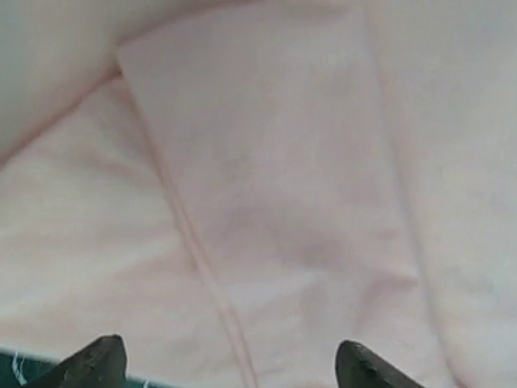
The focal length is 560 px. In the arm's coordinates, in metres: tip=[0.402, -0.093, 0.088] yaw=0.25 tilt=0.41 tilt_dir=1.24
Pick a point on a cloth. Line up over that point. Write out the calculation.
Cloth: pixel (417, 153)
Going straight down, the gripper lands at: (185, 230)
Offset right in the image ≈ 0.092 m
Offset up in the image ≈ 0.026 m
Image right, in the arm's axes = (cos(yaw), sin(yaw)) = (cos(0.25), sin(0.25)) = (0.969, 0.247)
Image up, in the arm's axes = (-sin(yaw), cos(yaw)) = (-0.247, 0.969)
Move = offset right * image right + offset up * image up = 0.092 * (0.969, 0.247) + 0.026 * (-0.247, 0.969) = (0.083, 0.048) m
New position = tip + move = (0.402, -0.093) + (0.083, 0.048) = (0.485, -0.045) m
Distance to move = sqrt(0.083^2 + 0.048^2) = 0.096 m
Lined up already (within 0.02 m)? 0.096 >= 0.02, so no
